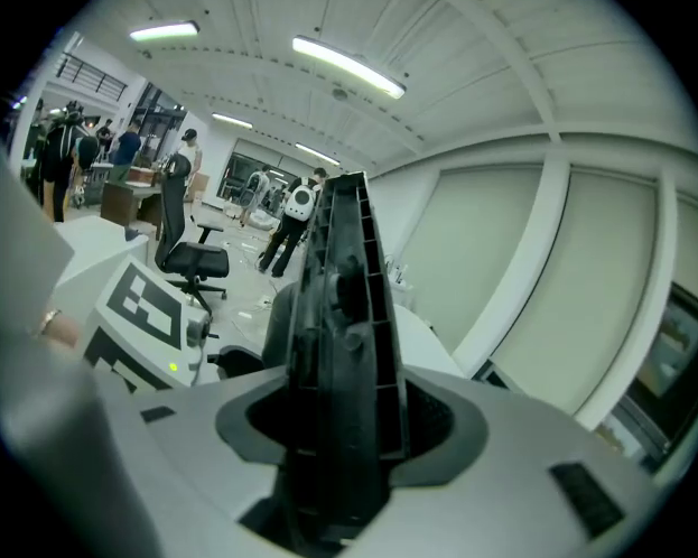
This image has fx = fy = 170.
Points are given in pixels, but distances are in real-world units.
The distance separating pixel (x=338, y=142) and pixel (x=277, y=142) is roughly 179 cm.
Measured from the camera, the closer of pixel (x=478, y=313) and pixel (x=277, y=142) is pixel (x=478, y=313).
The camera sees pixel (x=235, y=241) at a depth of 288 cm.
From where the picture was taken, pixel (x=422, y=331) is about 136 cm away.
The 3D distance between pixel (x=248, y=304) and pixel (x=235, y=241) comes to 201 cm.
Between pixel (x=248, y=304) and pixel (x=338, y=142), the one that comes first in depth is pixel (x=248, y=304).
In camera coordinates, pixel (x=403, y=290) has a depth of 182 cm.
